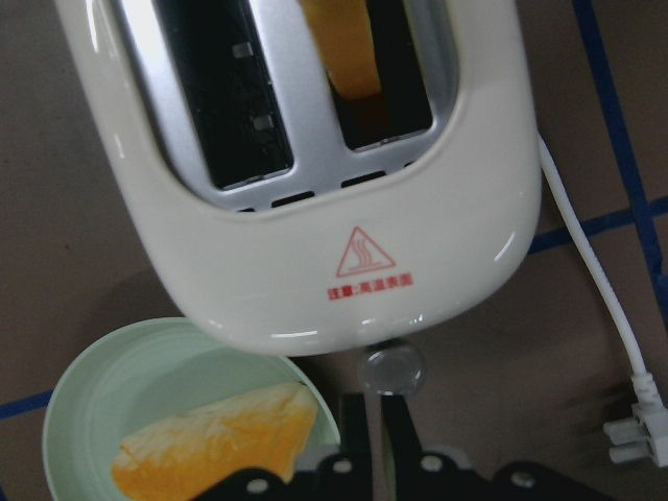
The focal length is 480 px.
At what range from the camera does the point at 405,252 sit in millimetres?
138

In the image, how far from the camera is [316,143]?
14.2cm

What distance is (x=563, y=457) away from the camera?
0.307 meters

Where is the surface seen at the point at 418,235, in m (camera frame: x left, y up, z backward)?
(-0.022, 0.003, -0.137)

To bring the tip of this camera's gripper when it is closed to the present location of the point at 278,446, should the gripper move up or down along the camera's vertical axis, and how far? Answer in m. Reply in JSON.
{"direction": "down", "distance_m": 0.056}

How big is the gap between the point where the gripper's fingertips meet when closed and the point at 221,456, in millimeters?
154

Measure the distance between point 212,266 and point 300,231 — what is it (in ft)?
0.096

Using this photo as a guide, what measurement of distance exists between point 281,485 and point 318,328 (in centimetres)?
4.8

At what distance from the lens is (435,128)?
13.5cm

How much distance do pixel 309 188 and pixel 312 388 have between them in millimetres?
173

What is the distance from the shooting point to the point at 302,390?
29.3cm

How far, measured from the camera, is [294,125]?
0.466ft

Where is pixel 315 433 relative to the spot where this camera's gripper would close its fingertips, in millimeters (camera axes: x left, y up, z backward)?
(26, -57, -143)

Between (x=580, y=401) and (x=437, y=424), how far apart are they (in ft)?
0.295

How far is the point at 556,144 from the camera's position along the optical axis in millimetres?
281

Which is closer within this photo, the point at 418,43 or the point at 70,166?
the point at 418,43

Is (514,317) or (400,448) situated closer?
(400,448)

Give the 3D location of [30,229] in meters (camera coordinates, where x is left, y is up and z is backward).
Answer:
(0.205, 0.012, -0.319)

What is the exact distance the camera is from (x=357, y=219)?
0.138 m

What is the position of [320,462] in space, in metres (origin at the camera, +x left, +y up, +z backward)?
(0.005, -0.051, -0.115)

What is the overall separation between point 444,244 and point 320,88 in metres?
0.057

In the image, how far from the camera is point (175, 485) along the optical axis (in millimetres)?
283

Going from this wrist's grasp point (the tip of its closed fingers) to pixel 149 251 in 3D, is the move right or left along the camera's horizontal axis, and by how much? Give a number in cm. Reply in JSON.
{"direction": "left", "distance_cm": 7.0}

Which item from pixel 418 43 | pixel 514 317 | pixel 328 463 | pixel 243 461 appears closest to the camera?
pixel 328 463

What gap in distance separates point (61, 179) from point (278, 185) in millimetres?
235

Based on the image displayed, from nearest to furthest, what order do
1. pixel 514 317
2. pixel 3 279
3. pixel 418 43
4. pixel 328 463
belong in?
pixel 328 463, pixel 418 43, pixel 514 317, pixel 3 279

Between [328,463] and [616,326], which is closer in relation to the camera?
[328,463]
